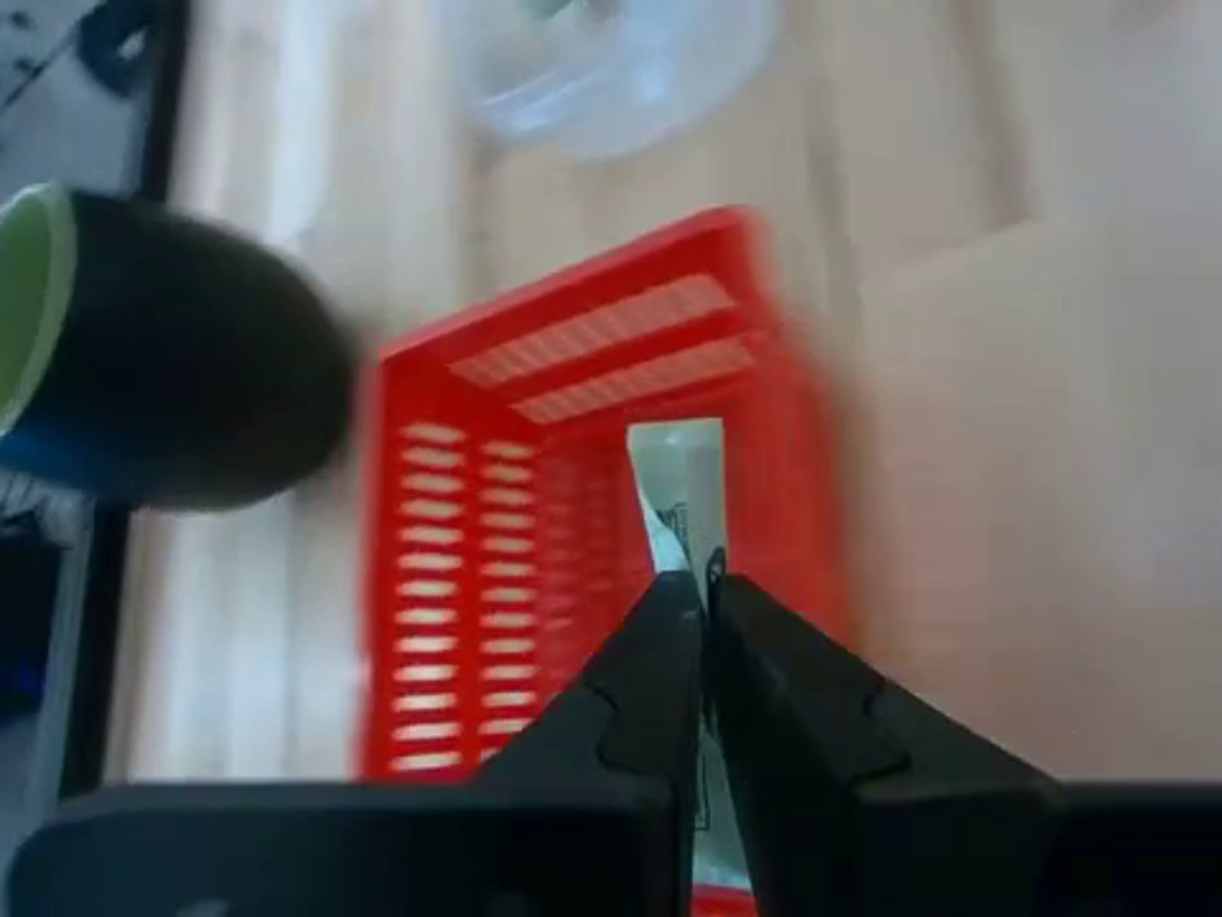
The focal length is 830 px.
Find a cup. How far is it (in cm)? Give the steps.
Location: (151, 380)
Opposite edges: (115, 501), (196, 222)
Size in the image = √((196 − 115)² + (501 − 222)²) = 291 px
Actual size ≈ 9.3 cm
Depth = focal length × actual size / size in the image = 830 × 9.3 / 291 = 26.5 cm
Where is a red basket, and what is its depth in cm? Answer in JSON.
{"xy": [642, 340], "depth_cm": 19.8}
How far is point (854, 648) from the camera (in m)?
0.186
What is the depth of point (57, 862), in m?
0.035
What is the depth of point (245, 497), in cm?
29.0
